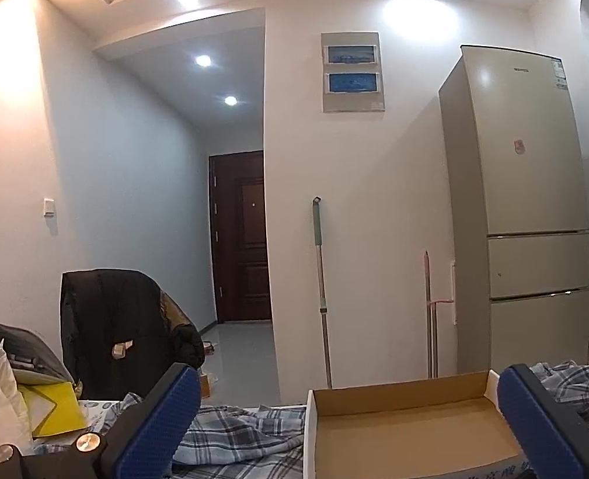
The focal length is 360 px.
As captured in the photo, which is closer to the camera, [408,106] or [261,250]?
[408,106]

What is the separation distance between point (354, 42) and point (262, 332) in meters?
3.070

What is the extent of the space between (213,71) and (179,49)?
49.0 centimetres

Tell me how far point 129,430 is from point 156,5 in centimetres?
243.5

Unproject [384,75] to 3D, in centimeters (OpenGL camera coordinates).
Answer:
(45.7, 90.0, -176.0)

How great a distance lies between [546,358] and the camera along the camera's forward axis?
3.840ft

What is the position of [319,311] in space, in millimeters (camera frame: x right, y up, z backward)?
(122, -355, -1759)

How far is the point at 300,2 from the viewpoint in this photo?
182.8 centimetres

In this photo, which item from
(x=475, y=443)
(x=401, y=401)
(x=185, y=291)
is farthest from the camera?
(x=185, y=291)

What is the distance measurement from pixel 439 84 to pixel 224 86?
2.143 m

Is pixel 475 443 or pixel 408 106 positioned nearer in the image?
pixel 475 443

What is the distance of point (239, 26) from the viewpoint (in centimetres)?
205.0

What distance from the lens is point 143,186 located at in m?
2.913

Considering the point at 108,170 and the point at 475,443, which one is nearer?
the point at 475,443

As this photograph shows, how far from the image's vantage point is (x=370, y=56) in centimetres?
176.4

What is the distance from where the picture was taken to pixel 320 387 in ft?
5.733

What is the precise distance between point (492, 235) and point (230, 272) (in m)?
3.673

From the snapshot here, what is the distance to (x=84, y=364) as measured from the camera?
1263 millimetres

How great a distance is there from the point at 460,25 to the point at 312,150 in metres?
1.213

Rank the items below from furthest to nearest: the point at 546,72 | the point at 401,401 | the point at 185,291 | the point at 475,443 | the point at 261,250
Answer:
the point at 261,250 > the point at 185,291 > the point at 546,72 > the point at 401,401 > the point at 475,443

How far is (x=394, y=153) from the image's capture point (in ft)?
5.730

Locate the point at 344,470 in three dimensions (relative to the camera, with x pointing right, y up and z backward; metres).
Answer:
(0.042, -0.228, -0.300)

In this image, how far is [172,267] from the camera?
11.248 feet
